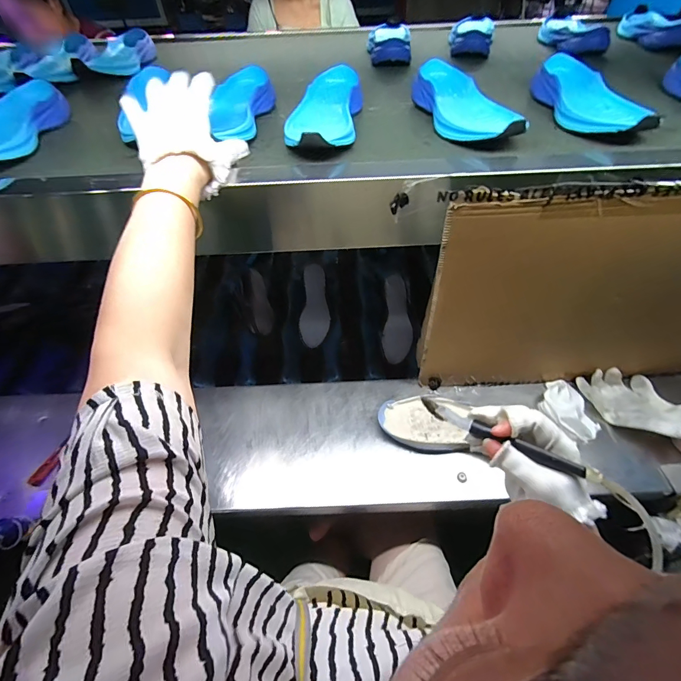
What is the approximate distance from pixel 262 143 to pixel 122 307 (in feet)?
1.150

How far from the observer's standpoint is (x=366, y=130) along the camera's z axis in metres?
0.507

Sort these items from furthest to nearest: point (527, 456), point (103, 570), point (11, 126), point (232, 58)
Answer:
1. point (232, 58)
2. point (11, 126)
3. point (527, 456)
4. point (103, 570)

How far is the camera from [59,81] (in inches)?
28.15

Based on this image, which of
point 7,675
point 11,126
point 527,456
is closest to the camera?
point 7,675

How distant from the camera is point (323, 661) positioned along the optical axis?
198 millimetres

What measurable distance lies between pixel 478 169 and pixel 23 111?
2.103 ft

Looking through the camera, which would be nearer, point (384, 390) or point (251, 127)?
point (251, 127)

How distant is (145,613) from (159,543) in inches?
1.11

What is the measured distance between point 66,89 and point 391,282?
2.481 ft

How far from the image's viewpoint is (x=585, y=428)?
646 mm

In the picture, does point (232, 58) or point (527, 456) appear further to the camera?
point (232, 58)

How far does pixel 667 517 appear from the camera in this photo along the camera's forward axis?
621 millimetres

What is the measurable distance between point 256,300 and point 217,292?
0.147 m

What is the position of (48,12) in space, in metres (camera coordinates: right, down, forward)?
(-0.977, -1.097, 1.209)

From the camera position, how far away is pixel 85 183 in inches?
16.43

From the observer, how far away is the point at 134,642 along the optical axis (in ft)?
0.396

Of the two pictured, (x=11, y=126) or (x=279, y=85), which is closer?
(x=11, y=126)

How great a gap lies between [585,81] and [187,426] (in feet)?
2.327

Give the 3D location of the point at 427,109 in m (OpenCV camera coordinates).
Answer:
(0.129, -0.344, 0.537)

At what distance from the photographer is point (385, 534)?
74.6 centimetres

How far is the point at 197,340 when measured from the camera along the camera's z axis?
893mm

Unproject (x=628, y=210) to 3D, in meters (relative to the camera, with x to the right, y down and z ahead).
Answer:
(0.357, -0.160, 0.447)
